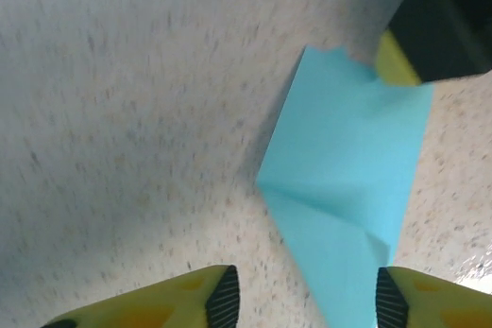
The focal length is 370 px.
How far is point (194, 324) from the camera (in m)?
0.063
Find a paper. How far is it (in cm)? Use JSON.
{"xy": [350, 179], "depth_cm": 24.4}
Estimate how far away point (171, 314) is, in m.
0.068
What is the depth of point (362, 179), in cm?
24.5
